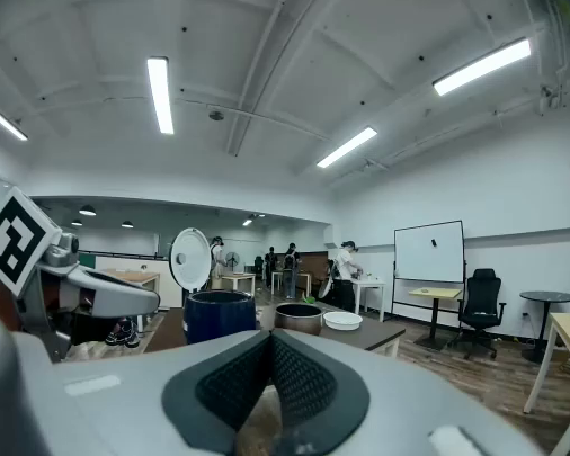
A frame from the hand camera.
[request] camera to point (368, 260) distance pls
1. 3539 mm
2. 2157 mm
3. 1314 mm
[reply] 1
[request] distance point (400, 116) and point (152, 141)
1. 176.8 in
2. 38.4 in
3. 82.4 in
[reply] 1
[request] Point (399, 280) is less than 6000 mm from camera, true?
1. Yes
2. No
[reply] 1
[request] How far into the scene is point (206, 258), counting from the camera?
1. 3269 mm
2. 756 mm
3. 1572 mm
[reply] 2
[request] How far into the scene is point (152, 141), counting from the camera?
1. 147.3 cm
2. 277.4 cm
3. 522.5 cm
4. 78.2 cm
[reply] 2
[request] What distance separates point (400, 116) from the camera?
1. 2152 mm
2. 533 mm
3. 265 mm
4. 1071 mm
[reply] 1
